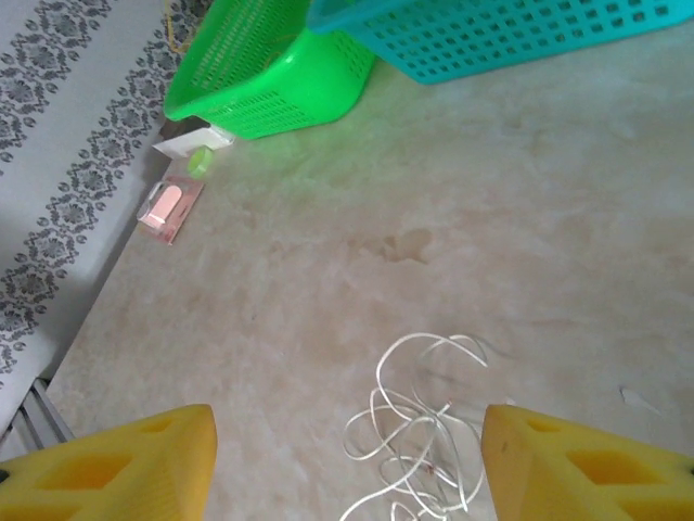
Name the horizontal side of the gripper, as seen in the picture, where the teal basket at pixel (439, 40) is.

right

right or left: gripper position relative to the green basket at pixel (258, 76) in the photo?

right

